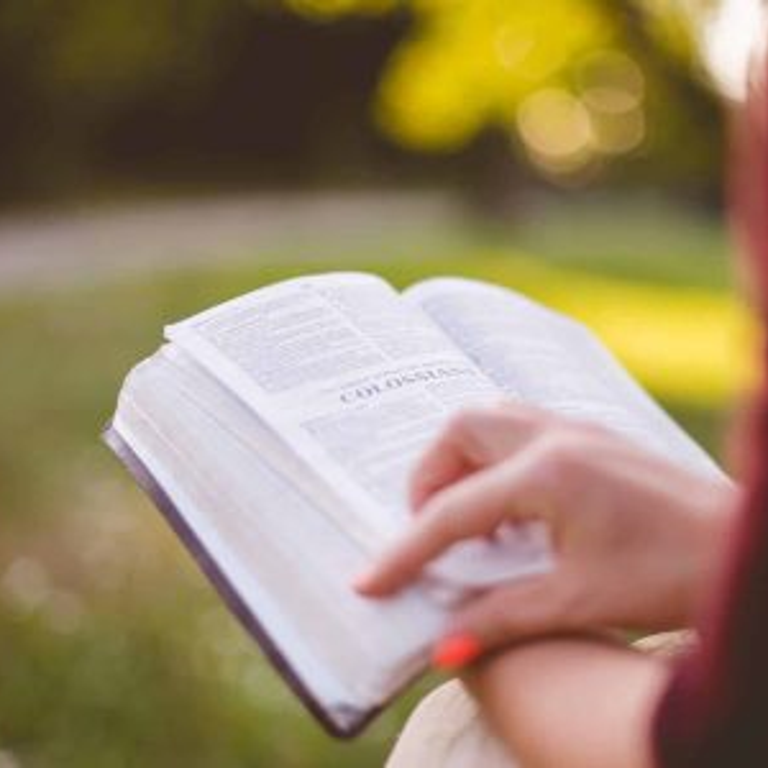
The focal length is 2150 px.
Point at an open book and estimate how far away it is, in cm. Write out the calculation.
Position in the image: (346, 449)
Edges: (183, 536), (597, 341)
Size in pixels = √((597 - 183)² + (536 - 341)²) = 458 px
Real size ≈ 20.0 cm
Depth = focal length × real size / size in pixels = 2150 × 20.0 / 458 = 93.9 cm
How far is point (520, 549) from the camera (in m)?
0.861
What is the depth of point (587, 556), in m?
0.800
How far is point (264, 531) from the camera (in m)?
0.889
